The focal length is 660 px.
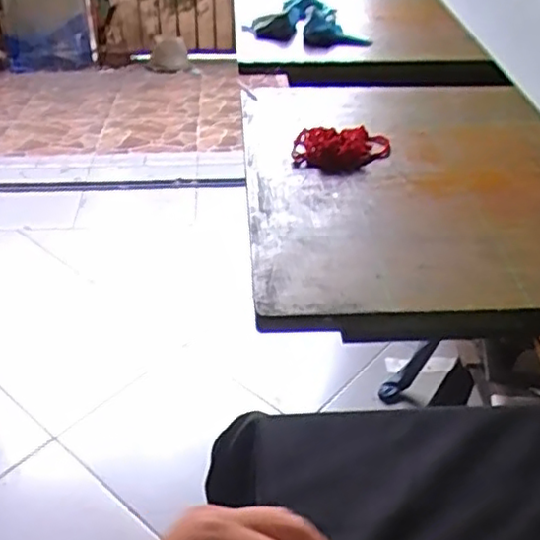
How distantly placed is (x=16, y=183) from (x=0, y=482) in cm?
122.5

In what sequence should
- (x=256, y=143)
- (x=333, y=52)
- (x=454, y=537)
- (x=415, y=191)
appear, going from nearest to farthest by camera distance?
(x=454, y=537), (x=415, y=191), (x=256, y=143), (x=333, y=52)

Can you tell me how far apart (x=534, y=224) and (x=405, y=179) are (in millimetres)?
118

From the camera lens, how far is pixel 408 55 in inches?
33.88

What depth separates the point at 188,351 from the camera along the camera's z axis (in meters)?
1.746

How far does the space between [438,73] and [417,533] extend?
0.630 meters

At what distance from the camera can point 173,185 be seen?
7.389 feet

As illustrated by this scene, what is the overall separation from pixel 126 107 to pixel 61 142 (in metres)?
0.402

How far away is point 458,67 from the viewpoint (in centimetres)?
83.7

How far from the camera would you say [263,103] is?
2.398ft

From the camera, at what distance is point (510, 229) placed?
544 millimetres

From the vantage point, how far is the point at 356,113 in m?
0.710

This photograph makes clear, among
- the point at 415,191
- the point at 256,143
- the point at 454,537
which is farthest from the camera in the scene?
the point at 256,143

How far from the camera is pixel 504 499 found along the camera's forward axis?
0.348 metres

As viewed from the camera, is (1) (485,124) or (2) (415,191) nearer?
(2) (415,191)

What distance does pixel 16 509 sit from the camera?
4.593 feet

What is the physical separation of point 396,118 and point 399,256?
0.239 meters

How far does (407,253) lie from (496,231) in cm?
8.4

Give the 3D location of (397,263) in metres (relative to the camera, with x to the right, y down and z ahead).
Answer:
(0.098, -0.005, 0.507)

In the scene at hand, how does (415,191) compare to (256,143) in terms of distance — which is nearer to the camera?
(415,191)

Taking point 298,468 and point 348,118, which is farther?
point 348,118

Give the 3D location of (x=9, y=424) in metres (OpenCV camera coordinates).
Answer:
(-0.600, 0.355, 1.525)

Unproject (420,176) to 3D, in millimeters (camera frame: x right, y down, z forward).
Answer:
(138, -85, 603)
